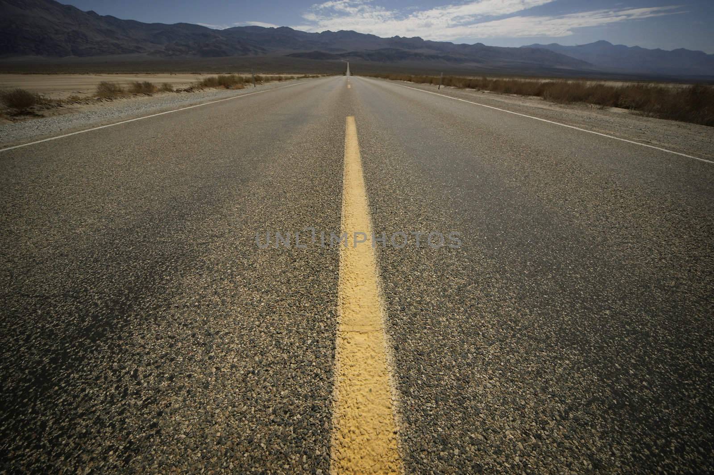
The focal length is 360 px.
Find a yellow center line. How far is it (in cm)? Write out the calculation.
Position in the image: (362, 341)
Endpoints: (350, 116), (367, 472)
Size in the image = √((367 − 350)² + (472 − 116)²) = 356 px
True size ≈ 75.0 cm
Distance = focal length × true size ÷ size in the image = 360 × 75.0 ÷ 356 = 75.8 cm
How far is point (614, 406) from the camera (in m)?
0.73
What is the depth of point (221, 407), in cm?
72.8
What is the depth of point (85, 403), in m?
0.73
